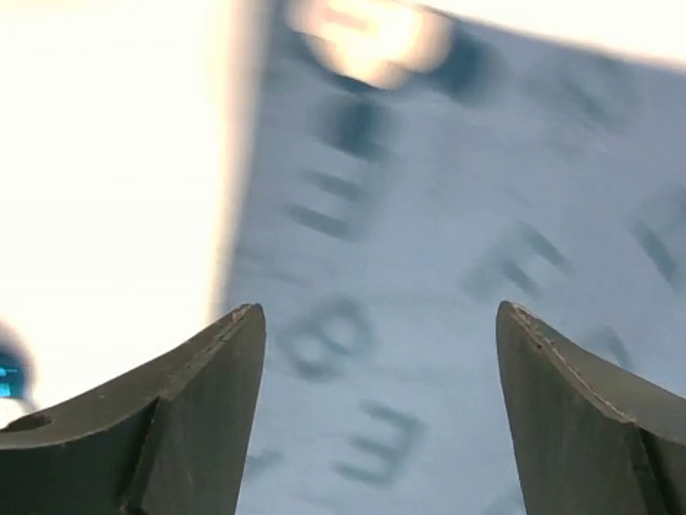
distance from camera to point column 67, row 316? I'd say 0.337 m.
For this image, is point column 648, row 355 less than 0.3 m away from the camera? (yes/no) No
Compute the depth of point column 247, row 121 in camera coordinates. 0.307 m or so.
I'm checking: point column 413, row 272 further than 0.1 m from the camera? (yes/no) Yes
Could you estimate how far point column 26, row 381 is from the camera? It's roughly 0.348 m from the lens.
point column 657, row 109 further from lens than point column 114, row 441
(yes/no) Yes
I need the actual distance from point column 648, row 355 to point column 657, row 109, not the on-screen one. My estimate is 0.158 m.
